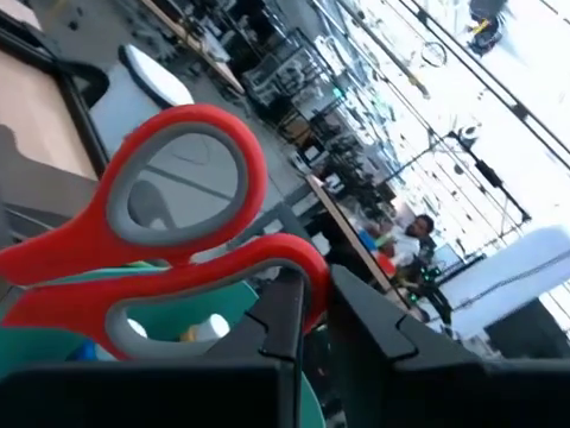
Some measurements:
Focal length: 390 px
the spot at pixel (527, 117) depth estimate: 326.5 cm
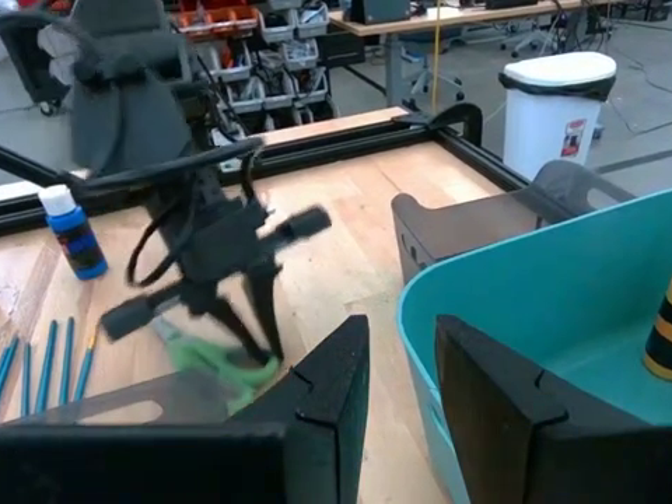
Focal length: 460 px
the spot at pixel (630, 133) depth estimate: 266.0 cm
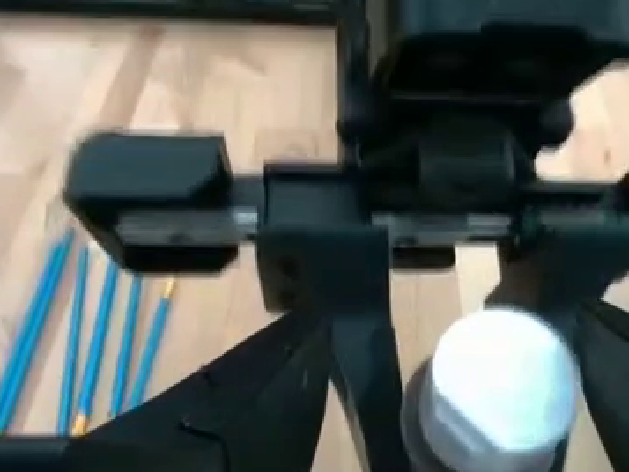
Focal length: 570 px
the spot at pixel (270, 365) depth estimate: 7.7 cm
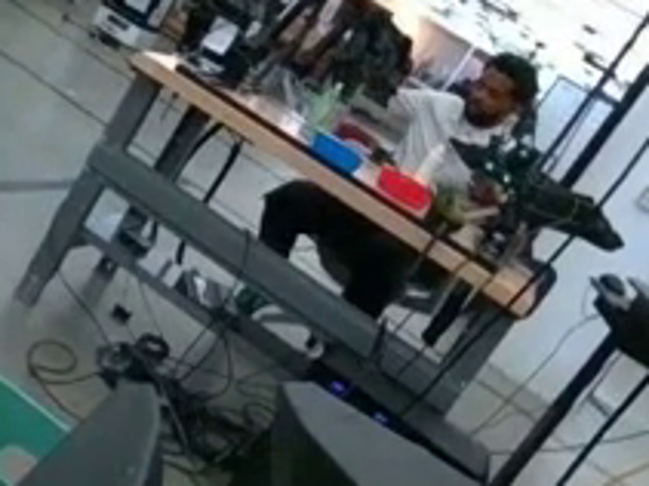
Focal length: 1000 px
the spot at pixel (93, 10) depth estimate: 513.6 cm
